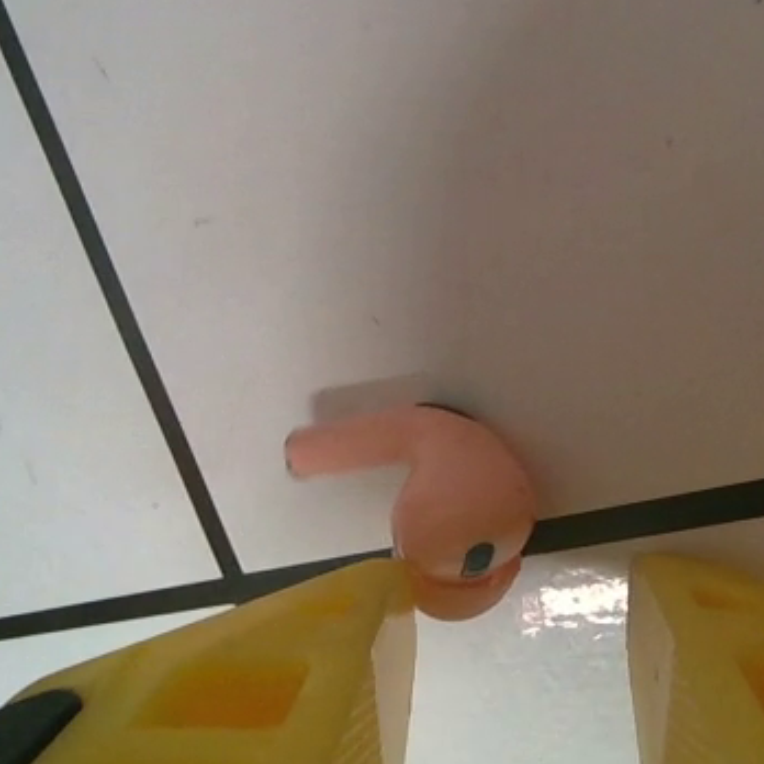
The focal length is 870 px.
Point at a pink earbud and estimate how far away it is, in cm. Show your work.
Pixel: (466, 508)
Edges: (359, 418), (512, 579)
Apparent size = √((512 - 359)² + (579 - 418)²) = 222 px
Actual size ≈ 2.6 cm
Distance = focal length · actual size / apparent size = 870 · 2.6 / 222 = 10.2 cm
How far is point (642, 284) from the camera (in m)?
0.087
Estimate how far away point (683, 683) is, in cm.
6.6
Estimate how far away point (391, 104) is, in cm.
9.3
